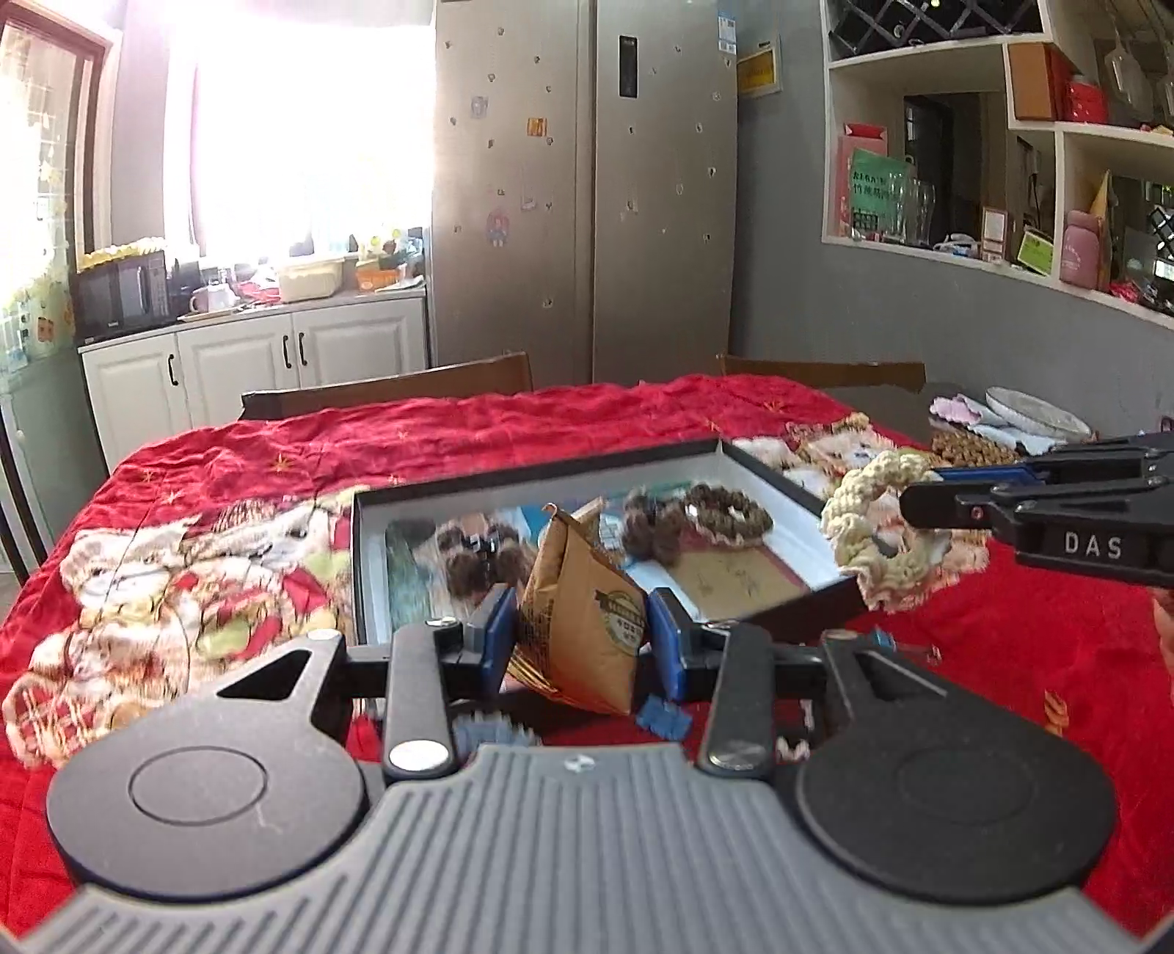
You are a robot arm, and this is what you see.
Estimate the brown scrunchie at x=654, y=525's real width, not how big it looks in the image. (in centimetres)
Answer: Around 4.0 cm across.
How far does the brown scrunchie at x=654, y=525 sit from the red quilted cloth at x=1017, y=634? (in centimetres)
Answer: Looks like 27.8 cm.
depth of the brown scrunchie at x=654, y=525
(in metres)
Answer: That's 0.363 m.
